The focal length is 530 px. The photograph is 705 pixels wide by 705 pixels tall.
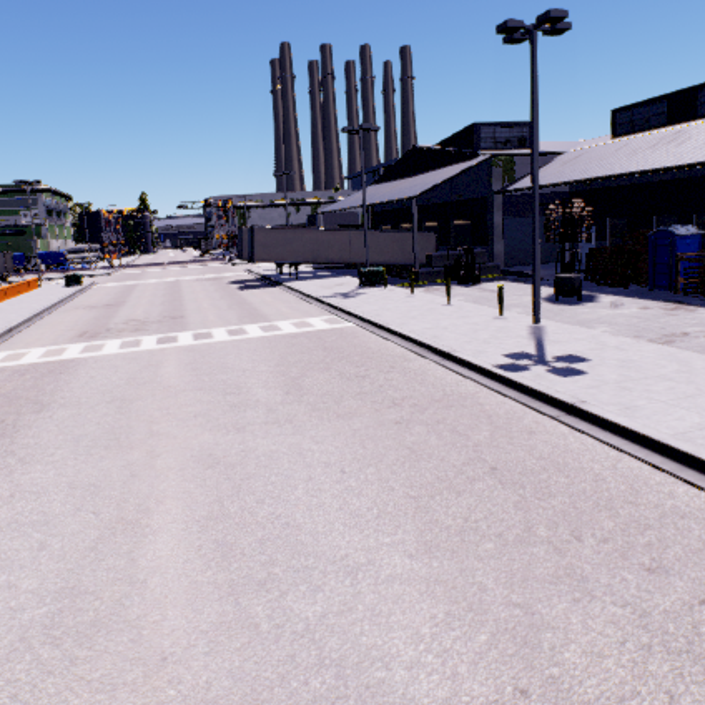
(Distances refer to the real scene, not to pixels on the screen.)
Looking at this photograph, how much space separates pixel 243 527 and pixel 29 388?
11.0 meters

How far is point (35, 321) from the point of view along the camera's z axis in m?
27.9

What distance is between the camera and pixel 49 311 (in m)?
31.6

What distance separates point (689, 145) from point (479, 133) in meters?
15.6

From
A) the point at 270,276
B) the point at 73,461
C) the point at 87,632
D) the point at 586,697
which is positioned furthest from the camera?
the point at 270,276

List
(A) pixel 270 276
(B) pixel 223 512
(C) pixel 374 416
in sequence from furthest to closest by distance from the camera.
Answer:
1. (A) pixel 270 276
2. (C) pixel 374 416
3. (B) pixel 223 512

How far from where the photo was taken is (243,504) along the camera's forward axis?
824 cm

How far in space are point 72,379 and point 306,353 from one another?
726 centimetres

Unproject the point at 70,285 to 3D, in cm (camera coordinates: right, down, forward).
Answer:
(-2582, -625, 4673)

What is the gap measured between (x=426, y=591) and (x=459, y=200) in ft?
122

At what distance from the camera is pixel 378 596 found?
244 inches

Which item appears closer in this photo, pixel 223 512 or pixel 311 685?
pixel 311 685

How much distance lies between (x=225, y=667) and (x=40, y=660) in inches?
74.3

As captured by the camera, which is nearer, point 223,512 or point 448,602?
point 448,602

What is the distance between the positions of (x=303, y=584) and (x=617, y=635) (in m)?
3.23

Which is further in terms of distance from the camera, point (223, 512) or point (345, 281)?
point (345, 281)

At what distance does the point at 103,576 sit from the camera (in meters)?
6.68

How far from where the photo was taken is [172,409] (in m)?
12.7

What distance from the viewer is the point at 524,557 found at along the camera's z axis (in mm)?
6790

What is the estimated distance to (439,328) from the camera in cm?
1913

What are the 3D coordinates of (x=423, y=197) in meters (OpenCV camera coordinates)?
(6.03, -13.62, 45.45)

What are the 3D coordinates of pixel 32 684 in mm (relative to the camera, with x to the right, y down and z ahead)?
(-3027, 3092, 5164)

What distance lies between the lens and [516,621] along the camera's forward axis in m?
5.80
